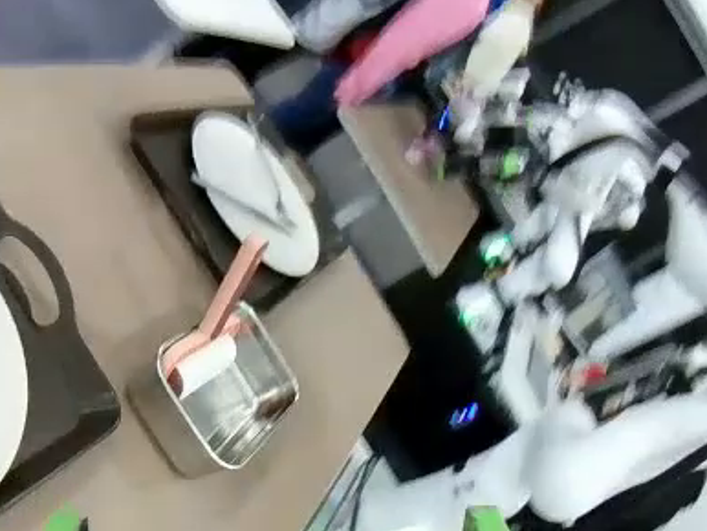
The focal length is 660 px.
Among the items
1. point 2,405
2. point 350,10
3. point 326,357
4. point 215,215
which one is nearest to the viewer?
point 2,405

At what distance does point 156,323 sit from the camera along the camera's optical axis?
63.9 cm

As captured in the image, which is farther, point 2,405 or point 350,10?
point 350,10

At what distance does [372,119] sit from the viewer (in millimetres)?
2253

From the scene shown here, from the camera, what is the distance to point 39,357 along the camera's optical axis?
1.598ft

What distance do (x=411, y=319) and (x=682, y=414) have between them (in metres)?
1.219

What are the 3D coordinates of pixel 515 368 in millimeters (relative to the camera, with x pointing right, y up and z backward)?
(573, -351, -2272)

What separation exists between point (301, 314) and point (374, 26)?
54.13 inches

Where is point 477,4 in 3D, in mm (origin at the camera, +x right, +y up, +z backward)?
(386, 789, -1894)

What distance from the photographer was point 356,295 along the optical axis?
43.18 inches

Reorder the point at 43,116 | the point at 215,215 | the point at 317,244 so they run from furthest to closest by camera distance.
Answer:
the point at 317,244
the point at 215,215
the point at 43,116

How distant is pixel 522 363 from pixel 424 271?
67.4 centimetres

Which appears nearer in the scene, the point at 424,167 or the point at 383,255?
the point at 383,255

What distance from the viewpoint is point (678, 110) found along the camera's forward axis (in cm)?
421.4

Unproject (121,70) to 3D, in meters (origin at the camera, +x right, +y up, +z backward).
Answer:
(-0.300, 0.266, -0.825)

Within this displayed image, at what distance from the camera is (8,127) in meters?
0.588

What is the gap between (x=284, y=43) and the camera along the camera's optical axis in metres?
1.559

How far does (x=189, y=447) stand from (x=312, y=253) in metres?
0.471

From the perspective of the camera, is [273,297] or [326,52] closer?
[273,297]

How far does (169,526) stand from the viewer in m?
0.517

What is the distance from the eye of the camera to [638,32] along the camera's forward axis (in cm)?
416.0

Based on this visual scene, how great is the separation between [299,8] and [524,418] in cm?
145.8

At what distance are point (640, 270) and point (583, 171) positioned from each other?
3680mm
